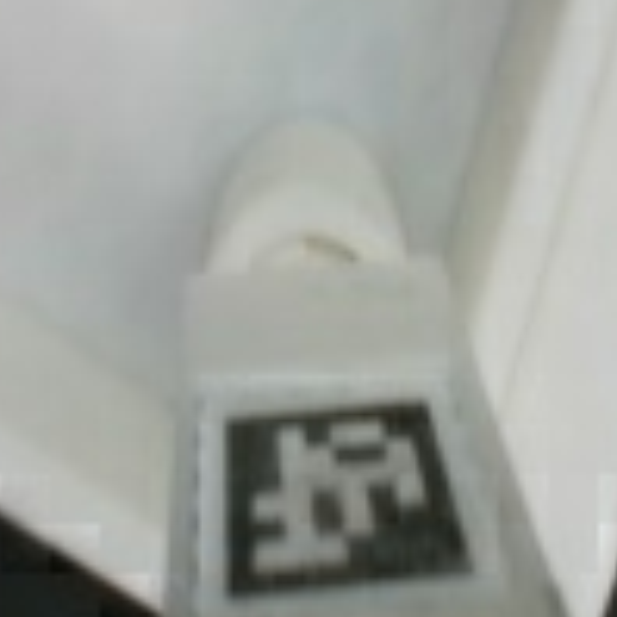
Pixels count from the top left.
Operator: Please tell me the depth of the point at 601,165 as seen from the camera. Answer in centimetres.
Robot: 13.1 centimetres
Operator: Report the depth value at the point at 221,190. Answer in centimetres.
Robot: 15.8 centimetres
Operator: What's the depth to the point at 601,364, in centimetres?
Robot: 13.6 centimetres
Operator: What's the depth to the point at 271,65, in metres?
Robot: 0.155 metres
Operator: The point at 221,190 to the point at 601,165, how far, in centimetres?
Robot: 5.9 centimetres
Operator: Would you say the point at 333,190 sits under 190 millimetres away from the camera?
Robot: yes
